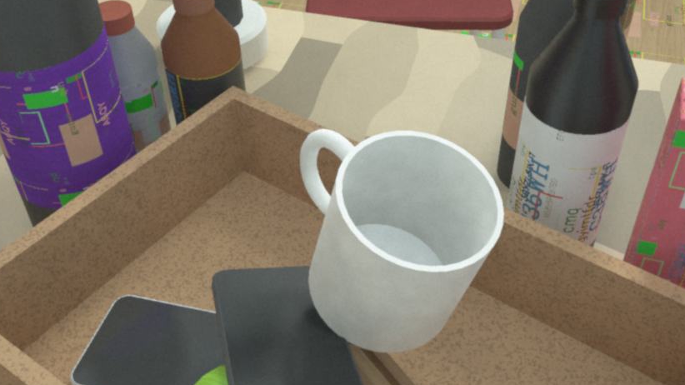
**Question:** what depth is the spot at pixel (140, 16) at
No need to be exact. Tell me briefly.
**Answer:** 833 millimetres or so.

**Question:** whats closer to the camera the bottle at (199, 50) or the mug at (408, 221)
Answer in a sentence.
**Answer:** It's the mug.

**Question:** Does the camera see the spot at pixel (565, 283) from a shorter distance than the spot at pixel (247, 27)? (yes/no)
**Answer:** yes

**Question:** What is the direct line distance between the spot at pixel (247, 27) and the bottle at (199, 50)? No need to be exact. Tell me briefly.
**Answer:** approx 166 millimetres

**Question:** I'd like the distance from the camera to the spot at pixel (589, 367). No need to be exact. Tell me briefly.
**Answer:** Estimated at 503 millimetres.

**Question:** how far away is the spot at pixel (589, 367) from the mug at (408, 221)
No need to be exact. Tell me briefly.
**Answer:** 148 millimetres

